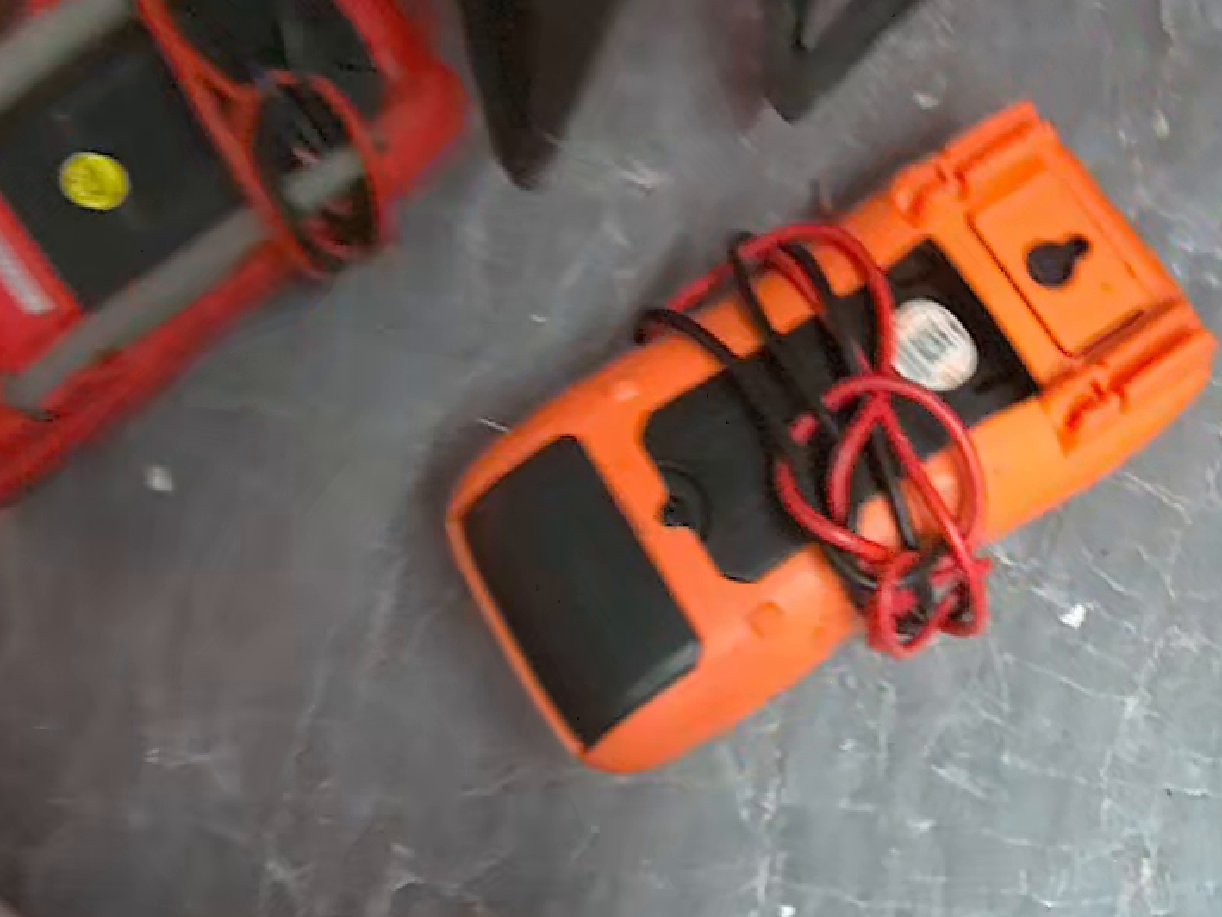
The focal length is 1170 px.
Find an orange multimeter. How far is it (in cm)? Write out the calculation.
Position in the image: (922, 364)
Endpoints: (527, 685), (1132, 231)
Size in pixels = √((1132 - 527)² + (685 - 231)²) = 756 px
Physical size ≈ 16.7 cm
Depth = focal length × physical size / size in pixels = 1170 × 16.7 / 756 = 25.8 cm
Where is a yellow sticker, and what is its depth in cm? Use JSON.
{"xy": [95, 183], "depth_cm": 27.8}
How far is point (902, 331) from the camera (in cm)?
26.3
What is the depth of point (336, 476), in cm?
31.4
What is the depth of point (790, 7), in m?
0.277
